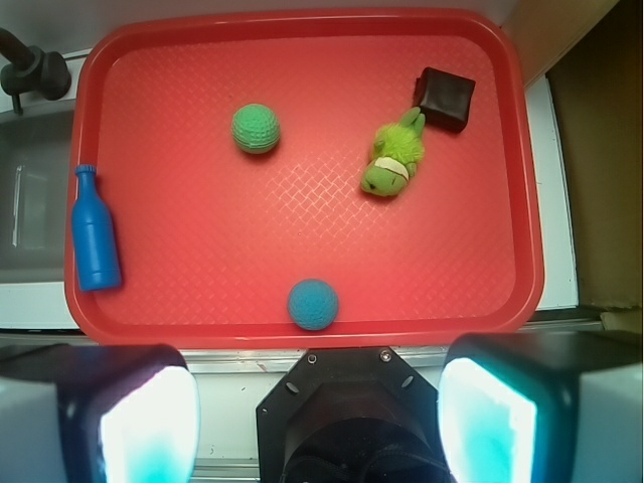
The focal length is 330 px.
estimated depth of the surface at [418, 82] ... 306 mm
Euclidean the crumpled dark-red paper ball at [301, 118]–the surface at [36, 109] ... no crumpled dark-red paper ball in view
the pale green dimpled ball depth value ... 281 mm
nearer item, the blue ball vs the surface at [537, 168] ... the blue ball
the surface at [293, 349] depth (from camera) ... 295 mm
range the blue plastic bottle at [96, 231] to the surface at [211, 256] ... 100 mm
